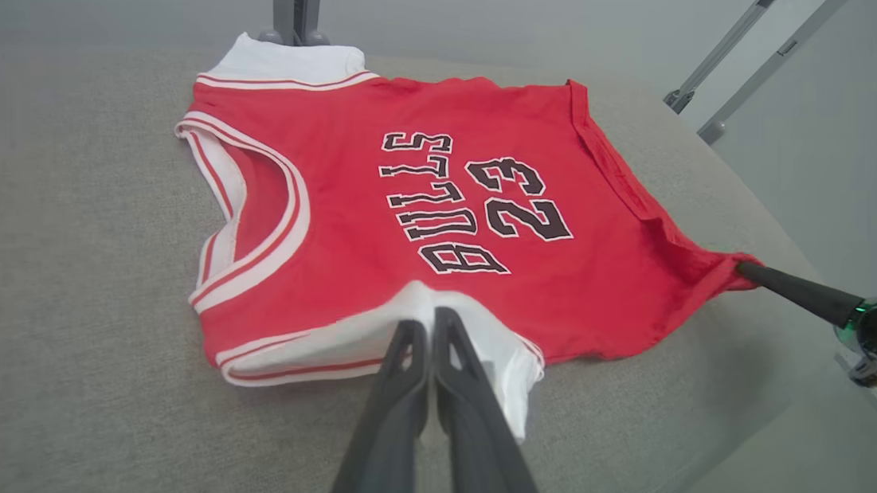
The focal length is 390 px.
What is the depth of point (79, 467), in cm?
16.7
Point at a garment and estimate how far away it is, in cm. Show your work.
Position in the image: (418, 196)
Edge pixels: (222, 210), (738, 288)
Apparent size = sqrt((738 - 222)^2 + (288 - 210)^2) = 522 px
True size ≈ 40.8 cm
Distance from the camera = focal length * true size / apparent size = 390 * 40.8 / 522 = 30.5 cm
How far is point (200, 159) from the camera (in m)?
0.262
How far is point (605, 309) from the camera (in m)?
0.313
